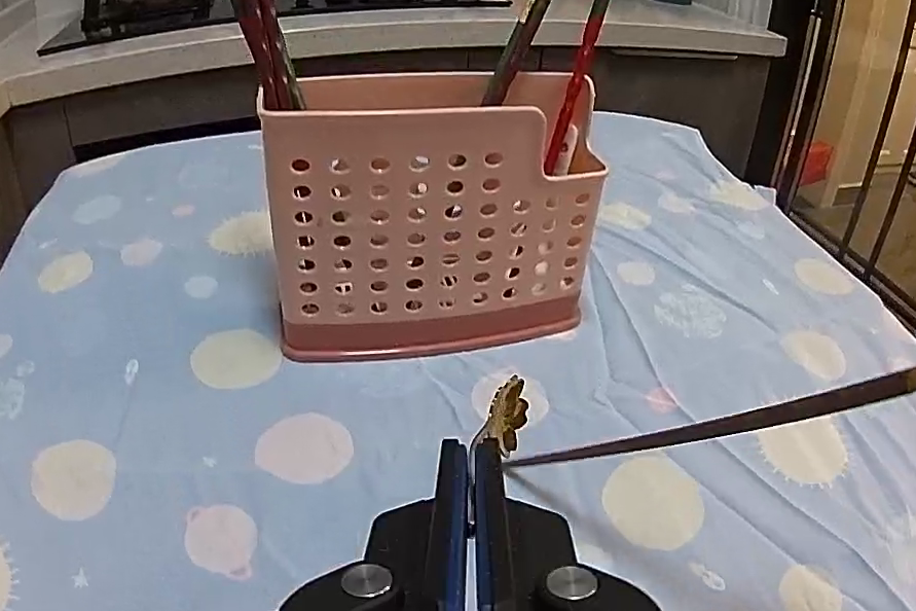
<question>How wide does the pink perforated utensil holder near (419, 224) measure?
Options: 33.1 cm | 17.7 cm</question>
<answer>17.7 cm</answer>
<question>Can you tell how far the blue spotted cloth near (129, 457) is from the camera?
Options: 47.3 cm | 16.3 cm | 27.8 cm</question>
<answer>27.8 cm</answer>
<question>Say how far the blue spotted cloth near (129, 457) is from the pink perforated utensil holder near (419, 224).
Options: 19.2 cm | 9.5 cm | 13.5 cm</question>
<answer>19.2 cm</answer>
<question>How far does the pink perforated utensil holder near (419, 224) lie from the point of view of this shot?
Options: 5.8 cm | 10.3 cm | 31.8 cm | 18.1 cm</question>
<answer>31.8 cm</answer>
